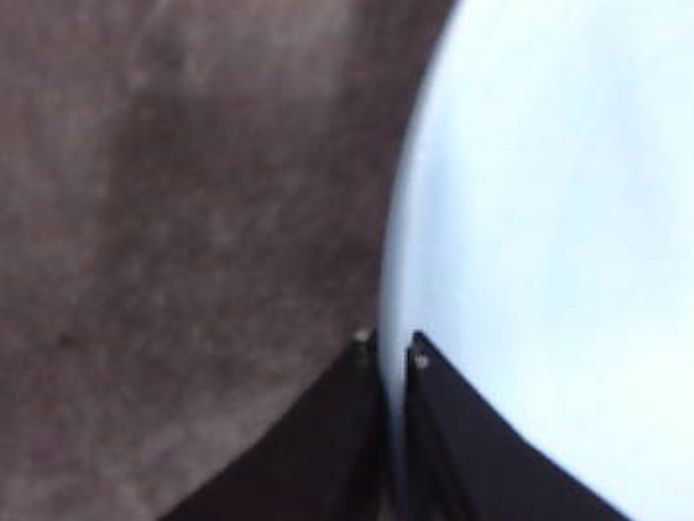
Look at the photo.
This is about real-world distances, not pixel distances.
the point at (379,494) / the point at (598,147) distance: 6.9 cm
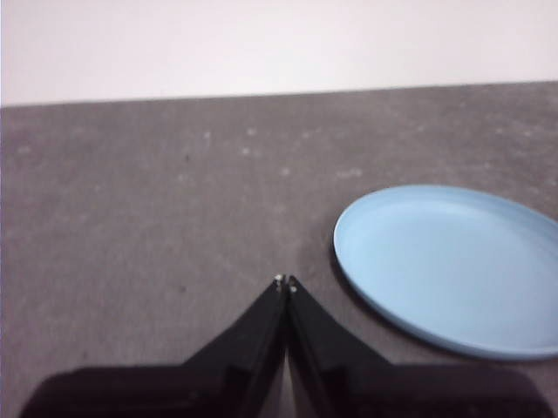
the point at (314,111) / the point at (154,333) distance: 49.1 cm
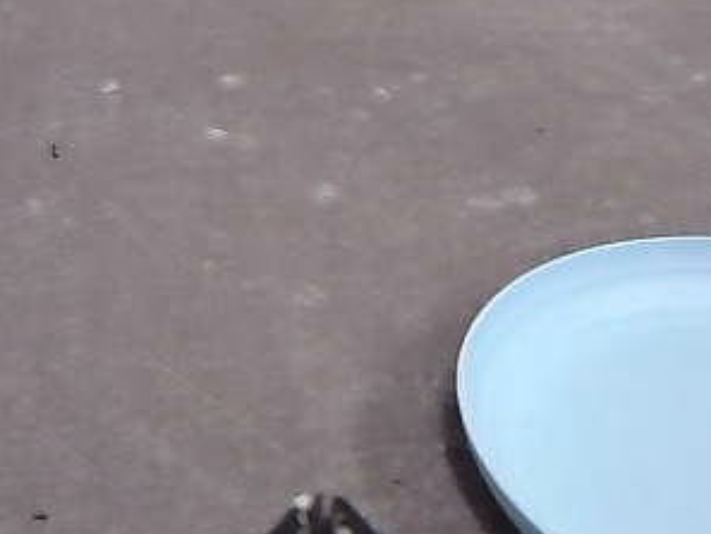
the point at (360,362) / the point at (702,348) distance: 11.5 cm
